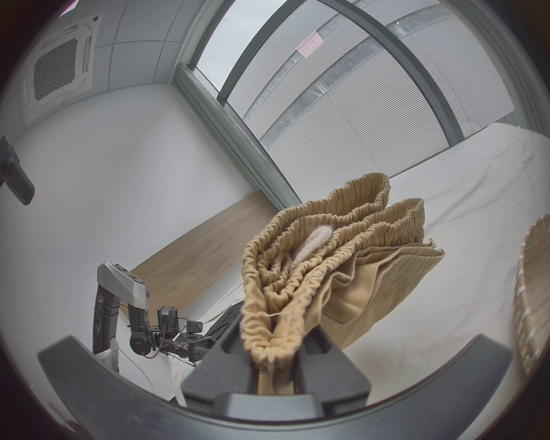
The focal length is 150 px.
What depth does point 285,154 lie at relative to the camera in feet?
4.418

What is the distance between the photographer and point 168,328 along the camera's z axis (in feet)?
0.883

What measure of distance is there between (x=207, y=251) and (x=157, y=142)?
44.08 inches

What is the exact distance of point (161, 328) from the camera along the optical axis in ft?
0.855

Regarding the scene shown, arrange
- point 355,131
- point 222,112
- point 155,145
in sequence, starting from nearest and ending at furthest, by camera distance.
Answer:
point 355,131 → point 155,145 → point 222,112

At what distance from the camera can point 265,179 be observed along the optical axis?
1374 mm

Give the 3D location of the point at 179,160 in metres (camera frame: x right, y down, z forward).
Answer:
(-0.865, -0.548, 1.152)

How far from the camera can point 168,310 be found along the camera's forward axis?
0.969 feet

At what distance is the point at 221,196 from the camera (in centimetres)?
130.5

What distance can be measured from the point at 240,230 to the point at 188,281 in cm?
55.3

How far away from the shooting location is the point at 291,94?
3.338 feet

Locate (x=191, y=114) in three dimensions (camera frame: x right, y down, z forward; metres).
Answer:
(-0.972, -1.251, 1.375)

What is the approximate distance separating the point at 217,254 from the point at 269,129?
1217mm

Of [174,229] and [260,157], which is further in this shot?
[260,157]

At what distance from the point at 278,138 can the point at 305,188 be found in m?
0.542

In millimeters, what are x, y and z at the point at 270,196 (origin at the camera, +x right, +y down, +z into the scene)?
(-39, -239, 1466)

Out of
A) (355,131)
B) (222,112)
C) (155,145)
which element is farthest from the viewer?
(222,112)

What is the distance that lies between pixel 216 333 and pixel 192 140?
64.20 inches

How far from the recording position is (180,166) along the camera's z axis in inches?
45.10

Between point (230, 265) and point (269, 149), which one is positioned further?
point (269, 149)

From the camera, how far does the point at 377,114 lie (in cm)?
76.7

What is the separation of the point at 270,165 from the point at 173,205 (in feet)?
2.978
